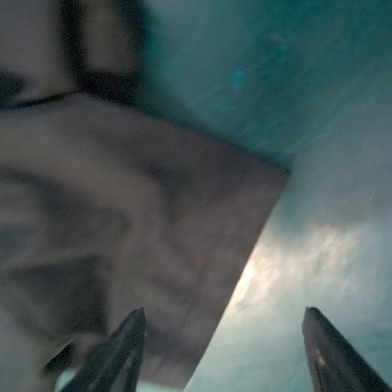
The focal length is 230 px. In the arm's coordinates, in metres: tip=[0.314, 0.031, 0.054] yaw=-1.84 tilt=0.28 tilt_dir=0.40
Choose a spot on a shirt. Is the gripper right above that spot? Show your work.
Shirt: pixel (103, 213)
Spot straight below the gripper: (228, 270)
Error right in the picture ≈ -0.069 m
Error up in the picture ≈ 0.032 m
Picture right, in the arm's axes = (cos(yaw), sin(yaw)) = (cos(-1.84), sin(-1.84)) = (-0.266, -0.964)
Picture up, in the arm's axes = (-sin(yaw), cos(yaw)) = (0.964, -0.266)
Move = error right * picture right + error up * picture up = -0.069 * (-0.266, -0.964) + 0.032 * (0.964, -0.266) = (0.049, 0.058) m
Target = tip + move = (0.314, 0.031) + (0.049, 0.058) = (0.363, 0.089) m
Distance to move = sqrt(0.049^2 + 0.058^2) = 0.076 m
Lined up (within 0.02 m)? 0.076 >= 0.02, so no
